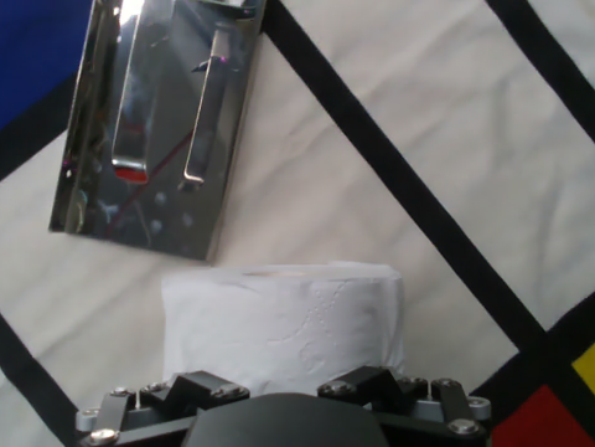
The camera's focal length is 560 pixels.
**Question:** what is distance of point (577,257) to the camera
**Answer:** Approximately 37.4 cm.

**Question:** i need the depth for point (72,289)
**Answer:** 36.2 cm.

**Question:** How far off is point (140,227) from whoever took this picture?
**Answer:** Around 36.1 cm.

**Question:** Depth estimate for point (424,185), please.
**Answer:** Approximately 37.0 cm.

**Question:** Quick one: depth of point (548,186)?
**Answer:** It's roughly 37.4 cm from the lens.

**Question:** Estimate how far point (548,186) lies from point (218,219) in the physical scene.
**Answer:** Roughly 21.9 cm.

